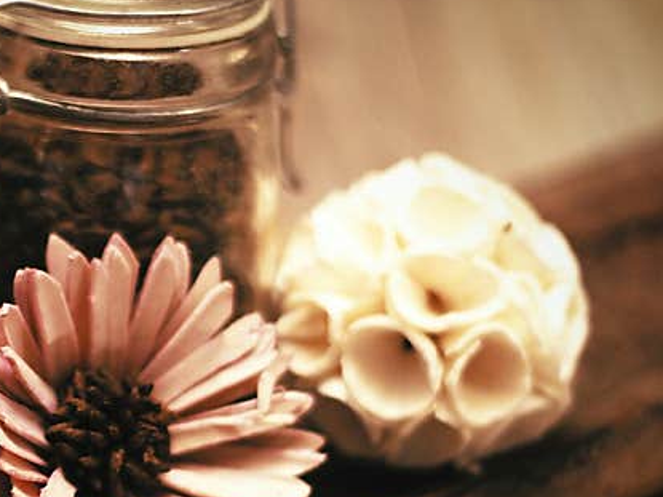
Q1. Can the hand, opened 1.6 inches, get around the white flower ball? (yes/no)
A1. no

